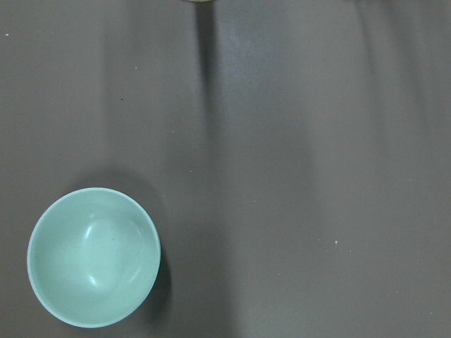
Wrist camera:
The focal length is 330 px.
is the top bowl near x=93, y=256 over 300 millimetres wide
No.

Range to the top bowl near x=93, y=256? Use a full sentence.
The distance from the camera to the top bowl near x=93, y=256 is 371 millimetres.

